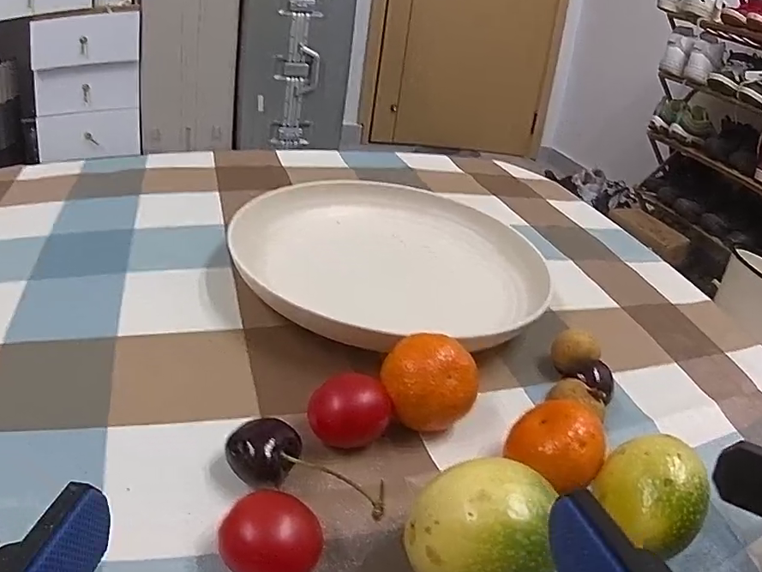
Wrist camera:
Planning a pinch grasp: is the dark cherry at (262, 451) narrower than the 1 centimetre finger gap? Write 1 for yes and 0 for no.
0

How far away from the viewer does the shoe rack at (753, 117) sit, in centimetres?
120.5 centimetres

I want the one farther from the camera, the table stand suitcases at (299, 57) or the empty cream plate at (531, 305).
the table stand suitcases

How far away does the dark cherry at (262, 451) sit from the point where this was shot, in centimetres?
20.4 centimetres

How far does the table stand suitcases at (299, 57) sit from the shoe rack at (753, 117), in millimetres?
1560 millimetres

